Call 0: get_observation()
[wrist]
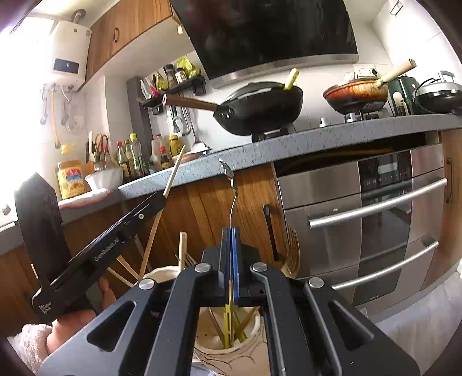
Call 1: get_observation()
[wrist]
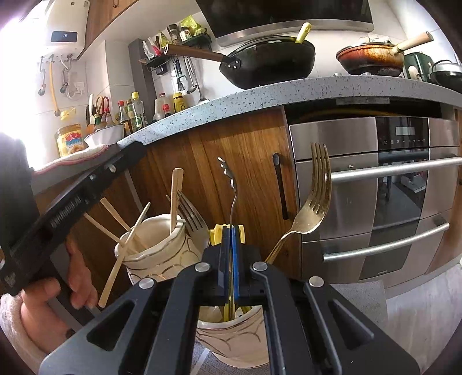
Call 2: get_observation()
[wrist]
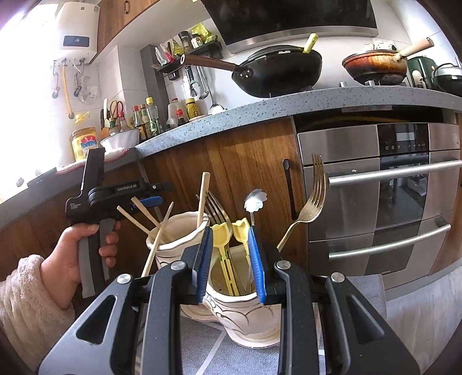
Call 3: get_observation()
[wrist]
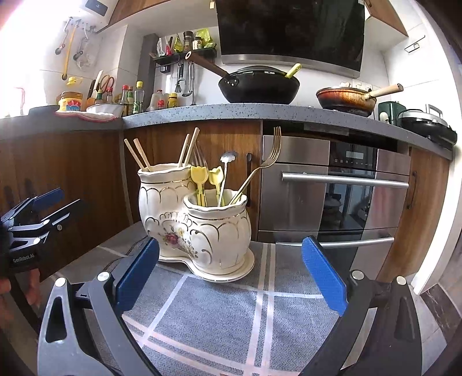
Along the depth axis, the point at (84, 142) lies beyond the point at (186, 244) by 5.9 in.
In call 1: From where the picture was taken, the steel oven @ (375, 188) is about 12.0 in away.
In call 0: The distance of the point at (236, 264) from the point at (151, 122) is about 47.1 in.
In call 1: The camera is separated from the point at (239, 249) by 3.7 in.
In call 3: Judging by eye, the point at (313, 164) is 18.5 in from the camera.
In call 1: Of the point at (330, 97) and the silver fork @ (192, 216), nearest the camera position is the silver fork @ (192, 216).
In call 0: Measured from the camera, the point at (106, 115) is 30.9 in away.
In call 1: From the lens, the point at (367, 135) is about 10.8 in away.
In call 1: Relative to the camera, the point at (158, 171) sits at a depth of 18.0 in.
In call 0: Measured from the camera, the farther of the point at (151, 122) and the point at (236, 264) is the point at (151, 122).
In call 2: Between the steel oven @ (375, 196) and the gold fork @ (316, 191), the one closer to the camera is the gold fork.
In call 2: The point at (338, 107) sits 10.9 in from the camera.
